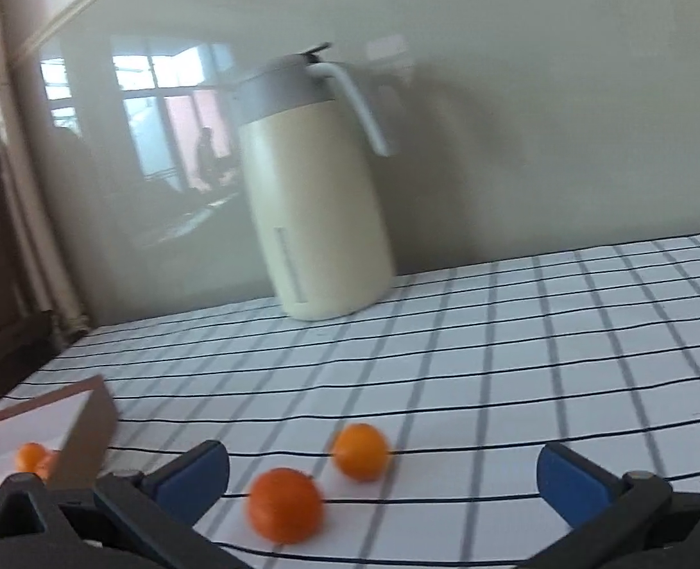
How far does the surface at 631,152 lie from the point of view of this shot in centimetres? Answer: About 46.3 centimeters
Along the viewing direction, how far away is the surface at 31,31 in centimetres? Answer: About 66.9 centimeters
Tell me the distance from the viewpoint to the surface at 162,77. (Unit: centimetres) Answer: About 61.2 centimeters
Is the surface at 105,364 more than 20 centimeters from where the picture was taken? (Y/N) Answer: Y
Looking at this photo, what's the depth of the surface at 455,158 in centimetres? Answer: About 53.2 centimeters
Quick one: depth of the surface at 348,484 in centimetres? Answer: About 24.8 centimeters
